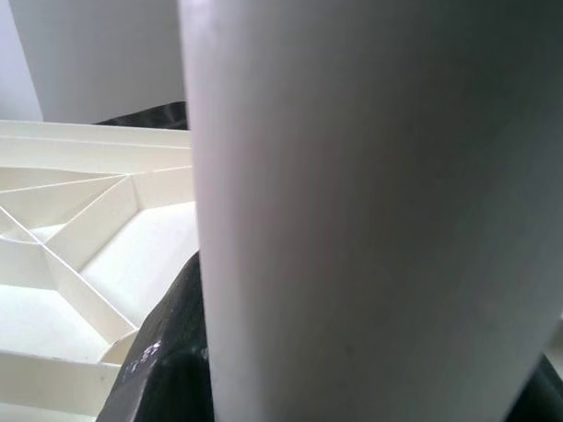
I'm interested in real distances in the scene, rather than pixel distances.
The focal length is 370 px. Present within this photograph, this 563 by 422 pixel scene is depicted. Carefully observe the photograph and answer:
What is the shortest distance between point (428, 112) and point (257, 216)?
0.03 metres

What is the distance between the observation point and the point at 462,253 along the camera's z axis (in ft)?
0.16

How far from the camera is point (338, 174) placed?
0.151 ft

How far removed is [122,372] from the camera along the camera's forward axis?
0.06 m

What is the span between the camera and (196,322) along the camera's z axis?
2.51 inches

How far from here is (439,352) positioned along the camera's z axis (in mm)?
56

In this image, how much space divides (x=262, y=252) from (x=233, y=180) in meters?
0.01

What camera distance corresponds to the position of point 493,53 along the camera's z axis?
0.132ft

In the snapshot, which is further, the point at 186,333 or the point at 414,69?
the point at 186,333

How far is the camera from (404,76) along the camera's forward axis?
41 mm

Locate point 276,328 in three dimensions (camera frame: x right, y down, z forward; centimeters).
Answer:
(-0.1, 1.8, 5.6)

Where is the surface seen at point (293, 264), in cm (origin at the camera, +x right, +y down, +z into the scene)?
(0.2, 0.7, 5.2)

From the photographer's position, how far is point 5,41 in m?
0.73

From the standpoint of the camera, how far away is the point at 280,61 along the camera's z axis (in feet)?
0.14

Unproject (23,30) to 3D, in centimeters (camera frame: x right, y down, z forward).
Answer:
(-52.0, -36.3, 74.2)

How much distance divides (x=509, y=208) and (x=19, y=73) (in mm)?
954

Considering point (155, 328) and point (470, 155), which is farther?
point (155, 328)

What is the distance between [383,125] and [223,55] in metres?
0.02

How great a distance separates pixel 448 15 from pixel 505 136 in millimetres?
15
